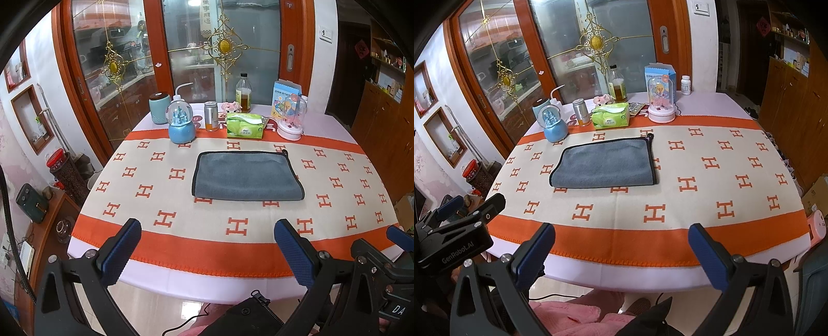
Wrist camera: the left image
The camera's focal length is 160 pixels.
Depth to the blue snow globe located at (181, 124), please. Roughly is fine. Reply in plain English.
Looking through the camera, the blue snow globe located at (181, 124) is about 53cm away.

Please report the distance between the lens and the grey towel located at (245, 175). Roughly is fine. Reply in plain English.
The scene depth at the grey towel located at (245, 175) is 44cm.

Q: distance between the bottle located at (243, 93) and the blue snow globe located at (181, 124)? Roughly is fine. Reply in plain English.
The distance separating the bottle located at (243, 93) and the blue snow globe located at (181, 124) is roughly 35cm.

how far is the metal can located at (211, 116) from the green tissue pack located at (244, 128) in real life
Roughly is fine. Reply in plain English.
The 3D distance between the green tissue pack located at (244, 128) and the metal can located at (211, 116) comes to 14cm.

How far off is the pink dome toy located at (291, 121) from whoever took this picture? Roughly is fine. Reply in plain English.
The pink dome toy located at (291, 121) sits 53cm from the camera.

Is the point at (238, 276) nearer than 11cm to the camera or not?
No.

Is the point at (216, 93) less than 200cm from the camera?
Yes.

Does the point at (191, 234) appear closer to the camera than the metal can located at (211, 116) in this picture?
Yes.

